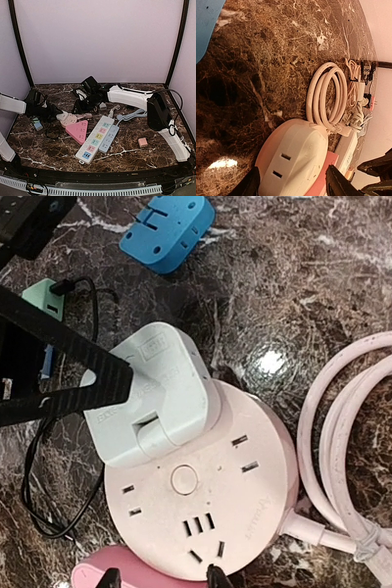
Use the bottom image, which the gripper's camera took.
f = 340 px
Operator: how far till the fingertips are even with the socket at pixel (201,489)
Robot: 60 mm.
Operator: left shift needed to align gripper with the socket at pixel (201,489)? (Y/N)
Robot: N.
